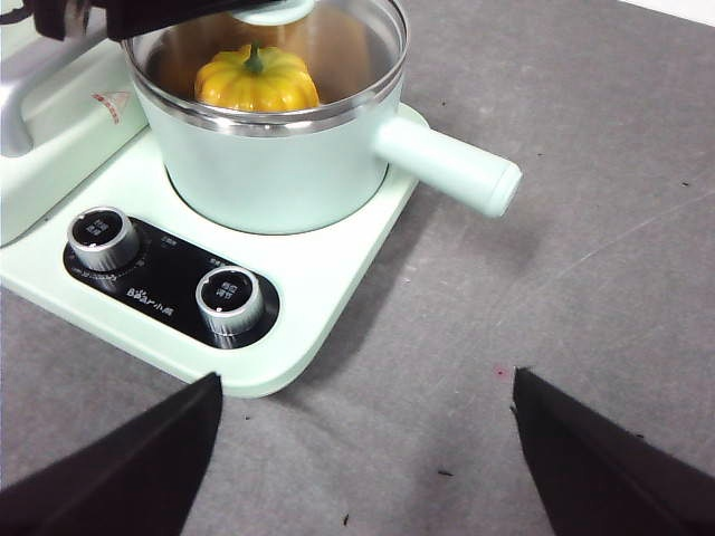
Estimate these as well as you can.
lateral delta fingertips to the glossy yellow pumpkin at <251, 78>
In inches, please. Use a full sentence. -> Relative to the jaws, the side-to-side position of the glossy yellow pumpkin at <251, 78> is 2.9in to the left.
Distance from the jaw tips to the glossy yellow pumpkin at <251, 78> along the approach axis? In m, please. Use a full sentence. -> The glossy yellow pumpkin at <251, 78> lies ahead of the gripper tips, along the gripper axis, by 0.239m.
